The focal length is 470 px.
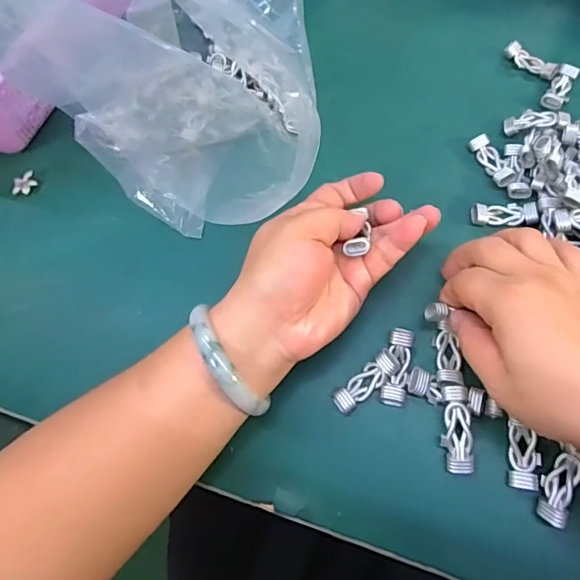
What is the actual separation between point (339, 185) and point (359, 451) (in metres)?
0.164

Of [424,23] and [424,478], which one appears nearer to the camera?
[424,478]

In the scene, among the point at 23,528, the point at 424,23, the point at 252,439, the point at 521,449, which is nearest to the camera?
the point at 23,528

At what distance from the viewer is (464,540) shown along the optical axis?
0.274 m

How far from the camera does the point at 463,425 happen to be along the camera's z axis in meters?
0.278

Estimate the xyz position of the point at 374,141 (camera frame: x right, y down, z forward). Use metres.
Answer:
(0.066, -0.116, 0.349)

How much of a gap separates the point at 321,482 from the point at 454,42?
0.353 meters

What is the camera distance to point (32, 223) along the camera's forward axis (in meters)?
0.370

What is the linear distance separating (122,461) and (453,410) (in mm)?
177

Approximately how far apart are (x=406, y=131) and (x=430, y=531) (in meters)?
0.265

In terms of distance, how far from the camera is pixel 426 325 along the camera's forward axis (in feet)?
1.004

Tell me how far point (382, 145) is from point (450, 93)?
76mm

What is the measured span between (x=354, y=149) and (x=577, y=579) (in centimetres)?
29.1

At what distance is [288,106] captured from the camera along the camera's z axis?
1.180ft

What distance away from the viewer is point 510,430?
0.275 metres

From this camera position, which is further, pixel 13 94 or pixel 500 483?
pixel 13 94

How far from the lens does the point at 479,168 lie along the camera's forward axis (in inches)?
12.97

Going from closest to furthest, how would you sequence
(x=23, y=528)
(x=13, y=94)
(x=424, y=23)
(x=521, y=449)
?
(x=23, y=528) → (x=521, y=449) → (x=13, y=94) → (x=424, y=23)

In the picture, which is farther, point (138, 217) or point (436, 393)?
point (138, 217)

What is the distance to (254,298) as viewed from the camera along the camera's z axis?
0.819 ft

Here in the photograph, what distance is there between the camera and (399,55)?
36.8cm

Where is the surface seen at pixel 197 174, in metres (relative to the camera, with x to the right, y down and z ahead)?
(-0.070, -0.090, 0.361)

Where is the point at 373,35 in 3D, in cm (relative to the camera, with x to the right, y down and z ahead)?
(7.2, -22.2, 37.6)
